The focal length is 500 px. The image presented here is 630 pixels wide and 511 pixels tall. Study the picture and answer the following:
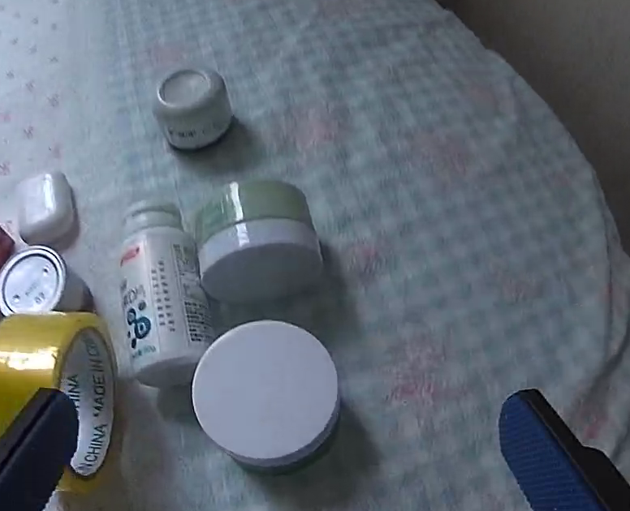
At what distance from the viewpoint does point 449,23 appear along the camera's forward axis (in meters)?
0.451

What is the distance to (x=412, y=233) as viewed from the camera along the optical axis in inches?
12.64

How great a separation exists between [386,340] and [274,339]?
0.082 metres

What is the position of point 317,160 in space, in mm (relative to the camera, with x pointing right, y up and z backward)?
(2, 67, -348)

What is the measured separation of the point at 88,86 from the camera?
38.8 centimetres

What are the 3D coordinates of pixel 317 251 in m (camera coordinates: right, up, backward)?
(0.001, 0.002, -0.272)

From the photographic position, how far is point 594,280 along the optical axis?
0.306 m

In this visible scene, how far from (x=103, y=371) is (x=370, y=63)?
0.315m

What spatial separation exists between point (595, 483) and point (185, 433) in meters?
0.235

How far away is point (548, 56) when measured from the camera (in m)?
0.536

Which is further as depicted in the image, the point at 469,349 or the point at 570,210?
the point at 570,210

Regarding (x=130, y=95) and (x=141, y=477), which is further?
(x=130, y=95)

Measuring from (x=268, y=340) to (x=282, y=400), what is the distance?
3.0cm

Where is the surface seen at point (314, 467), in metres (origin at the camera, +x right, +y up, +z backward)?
(0.001, -0.114, -0.251)

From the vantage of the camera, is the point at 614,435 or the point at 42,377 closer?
the point at 42,377

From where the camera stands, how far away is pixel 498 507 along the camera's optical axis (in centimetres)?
23.7

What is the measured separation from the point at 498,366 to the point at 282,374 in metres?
0.136

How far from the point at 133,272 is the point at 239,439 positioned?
0.114m

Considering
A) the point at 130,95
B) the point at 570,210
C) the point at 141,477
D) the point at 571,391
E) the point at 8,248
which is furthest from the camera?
the point at 130,95

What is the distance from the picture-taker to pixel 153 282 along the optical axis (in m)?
0.261

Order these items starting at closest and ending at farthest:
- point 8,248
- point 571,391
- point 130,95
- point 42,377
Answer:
point 42,377
point 571,391
point 8,248
point 130,95

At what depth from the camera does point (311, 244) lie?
0.880 feet

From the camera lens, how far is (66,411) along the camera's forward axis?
99 millimetres
